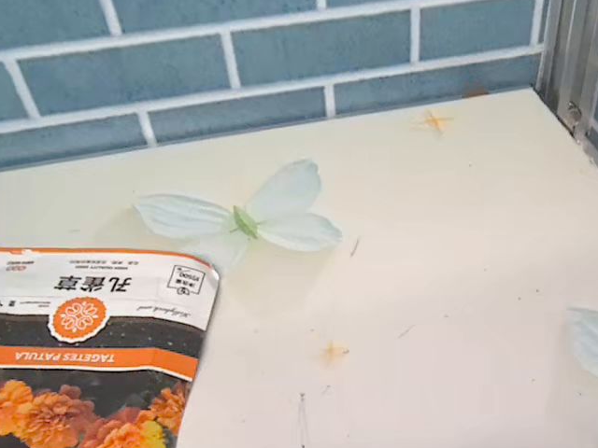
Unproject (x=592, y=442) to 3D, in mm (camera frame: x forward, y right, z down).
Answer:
(233, 120, 83)

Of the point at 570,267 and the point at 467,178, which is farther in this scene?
the point at 467,178

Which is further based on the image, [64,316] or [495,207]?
[495,207]

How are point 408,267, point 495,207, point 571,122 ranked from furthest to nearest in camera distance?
point 571,122
point 495,207
point 408,267

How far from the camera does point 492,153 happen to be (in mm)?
396

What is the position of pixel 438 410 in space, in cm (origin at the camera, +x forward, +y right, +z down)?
(25.5, 6.0, 7.4)

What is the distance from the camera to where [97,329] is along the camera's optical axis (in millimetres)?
297

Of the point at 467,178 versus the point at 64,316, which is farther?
the point at 467,178

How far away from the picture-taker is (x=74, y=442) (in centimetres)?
25.5

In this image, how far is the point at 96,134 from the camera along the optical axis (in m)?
0.467

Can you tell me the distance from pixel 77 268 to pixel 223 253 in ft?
0.231

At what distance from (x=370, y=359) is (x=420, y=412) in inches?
1.40

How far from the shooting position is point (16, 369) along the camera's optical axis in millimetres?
285

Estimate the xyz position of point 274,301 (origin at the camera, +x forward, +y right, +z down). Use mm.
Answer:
(316, -10, 37)

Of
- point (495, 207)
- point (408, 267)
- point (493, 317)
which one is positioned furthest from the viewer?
point (495, 207)

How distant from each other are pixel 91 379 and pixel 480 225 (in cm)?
21.0

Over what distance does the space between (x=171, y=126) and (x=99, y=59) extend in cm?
5.7

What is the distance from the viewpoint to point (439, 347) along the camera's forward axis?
0.282m

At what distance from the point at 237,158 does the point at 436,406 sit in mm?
215

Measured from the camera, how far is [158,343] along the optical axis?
0.289 meters

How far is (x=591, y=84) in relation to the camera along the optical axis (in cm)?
45.9

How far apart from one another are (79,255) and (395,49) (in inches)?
10.05

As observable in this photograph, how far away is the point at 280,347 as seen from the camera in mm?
293
